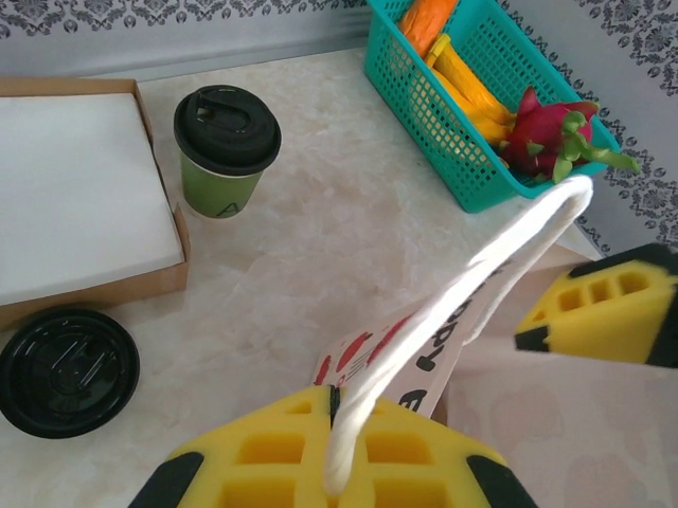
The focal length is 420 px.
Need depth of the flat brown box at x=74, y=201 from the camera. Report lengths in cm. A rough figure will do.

About 35 cm

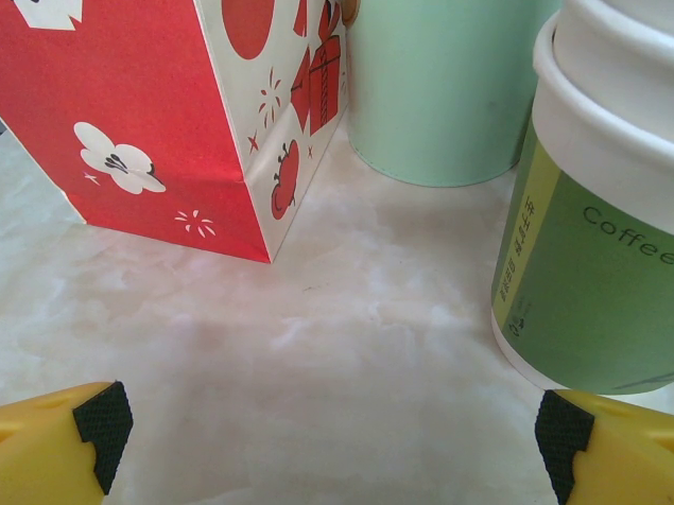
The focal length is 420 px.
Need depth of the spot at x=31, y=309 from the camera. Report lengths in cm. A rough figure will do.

About 19 cm

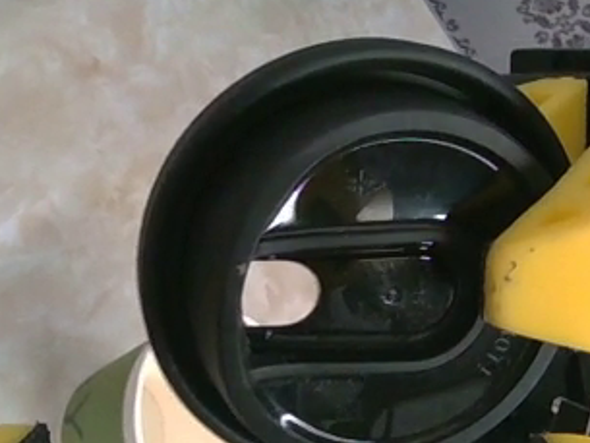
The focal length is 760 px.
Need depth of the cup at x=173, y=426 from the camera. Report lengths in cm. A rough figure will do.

About 32 cm

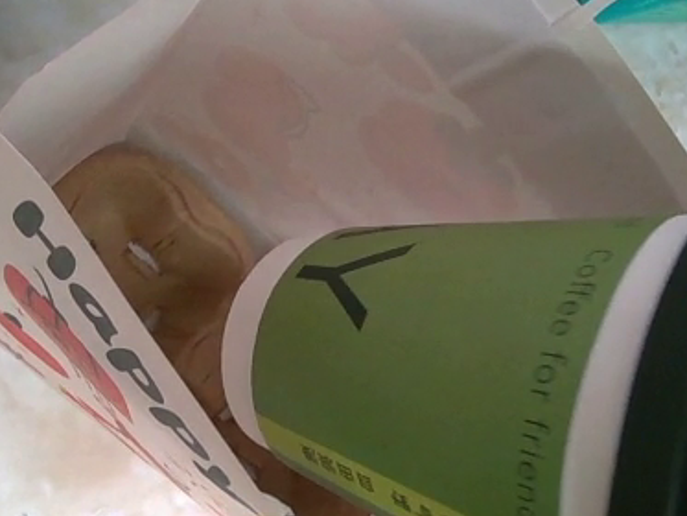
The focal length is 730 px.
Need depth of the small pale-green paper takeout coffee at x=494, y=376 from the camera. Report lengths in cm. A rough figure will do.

About 12 cm

